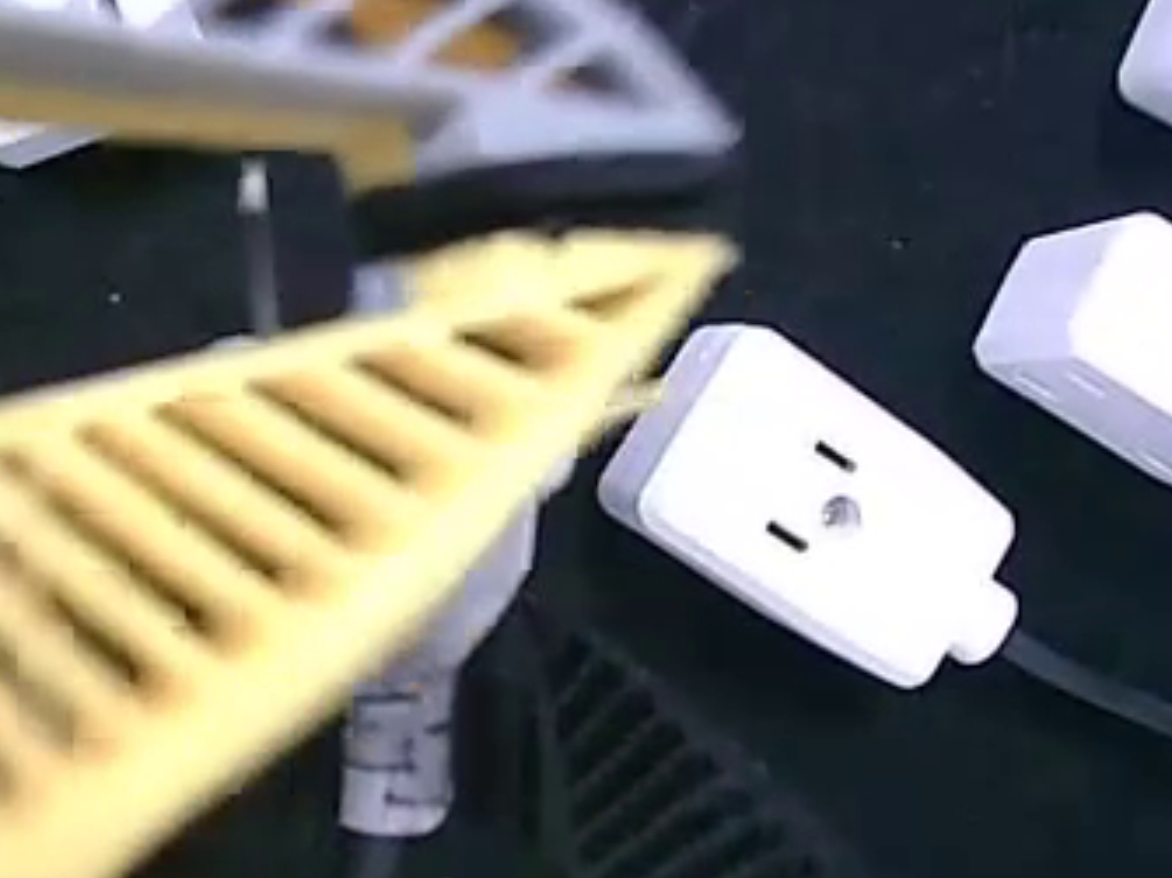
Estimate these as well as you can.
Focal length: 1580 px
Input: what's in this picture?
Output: A gripper's ribbed fingers reach in over a dark surface with white electrical connectors on it, one of them an outlet on a cord.
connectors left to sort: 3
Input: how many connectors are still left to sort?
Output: There are 3 connectors left to sort.
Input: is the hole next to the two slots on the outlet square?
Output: No, it's round.
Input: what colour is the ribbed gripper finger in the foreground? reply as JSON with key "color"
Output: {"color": "yellow"}
Input: How long is it, the white outlet socket near (823, 494) (centimetres)? Roughly is fine.
Output: about 6 cm
Input: What's the grasp width for the white outlet socket near (823, 494) (centimetres)? Roughly is fine.
Output: about 3 cm
